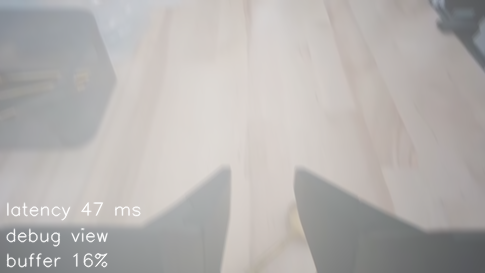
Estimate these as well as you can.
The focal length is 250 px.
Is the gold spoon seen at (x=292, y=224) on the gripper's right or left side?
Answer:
right
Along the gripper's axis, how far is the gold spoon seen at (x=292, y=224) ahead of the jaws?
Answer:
around 3.2 inches
